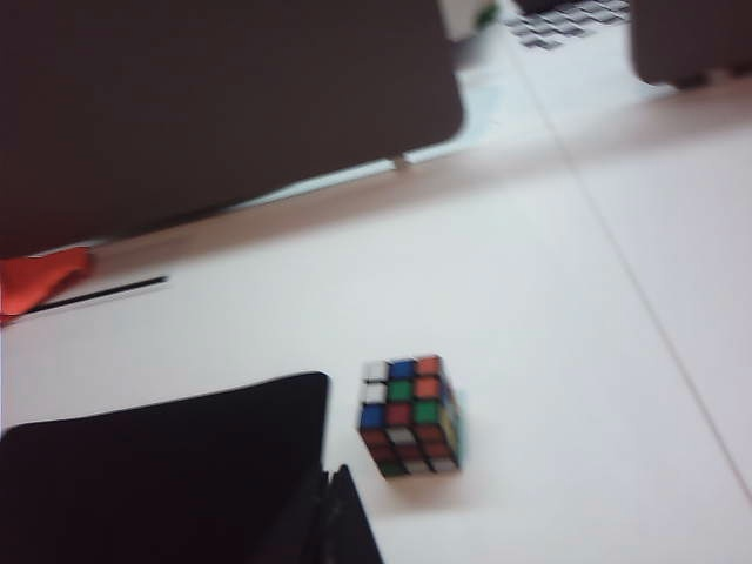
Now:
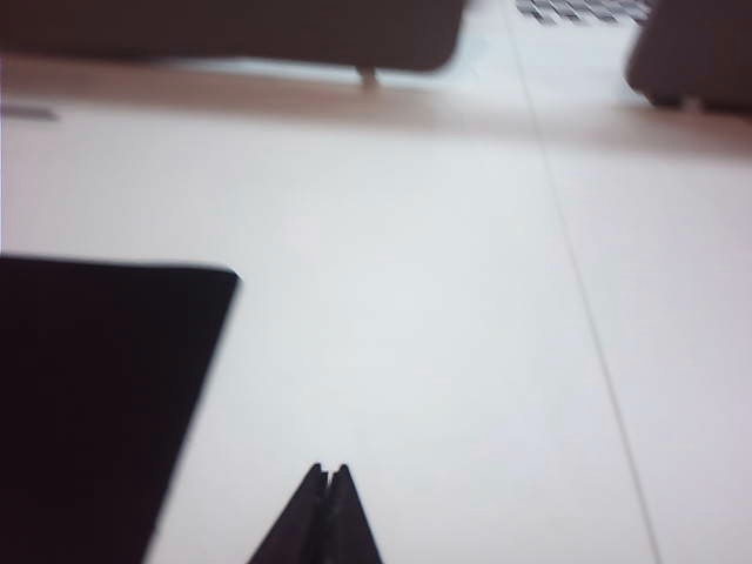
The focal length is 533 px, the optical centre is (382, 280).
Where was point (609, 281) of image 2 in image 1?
[665, 279]
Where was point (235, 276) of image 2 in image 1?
[323, 375]
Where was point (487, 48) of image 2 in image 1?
[502, 94]
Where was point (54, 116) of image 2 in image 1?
[164, 279]
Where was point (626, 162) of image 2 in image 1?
[661, 156]
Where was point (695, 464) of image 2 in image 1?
out of view
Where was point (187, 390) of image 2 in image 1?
[302, 480]
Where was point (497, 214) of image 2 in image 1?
[541, 247]
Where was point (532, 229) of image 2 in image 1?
[578, 251]
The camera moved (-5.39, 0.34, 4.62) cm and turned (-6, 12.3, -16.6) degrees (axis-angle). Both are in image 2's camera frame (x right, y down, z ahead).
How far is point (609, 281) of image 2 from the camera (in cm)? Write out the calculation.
Match in image 1: (665, 279)
Lens distortion: small
Corrected for the turn = (665, 279) rotated by (6, -12.3, 16.6) degrees = (530, 285)
Shift in x = 530 - 609 = -79 px
Pixels from centre = 530 - 382 = 148 px
Depth = (focal length * move right - pixels from centre * move ahead) / shift = (533 * (-5.39) - 148 * 4.62) / (-79) = (-2872.87 - 683.76) / (-79) = -3556.63 / (-79) = 45.0 cm
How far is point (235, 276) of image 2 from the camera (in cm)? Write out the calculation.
Match in image 1: (323, 375)
Lens distortion: small
Corrected for the turn = (323, 375) rotated by (6, -12.3, 16.6) degrees = (187, 284)
Shift in x = 187 - 235 = -48 px
Pixels from centre = 187 - 382 = -195 px
Depth = (focal length * move right - pixels from centre * move ahead) / shift = (533 * (-5.39) - (-195) * 4.62) / (-48) = (-2872.87 - (-900.9)) / (-48) = -1971.97 / (-48) = 41.1 cm
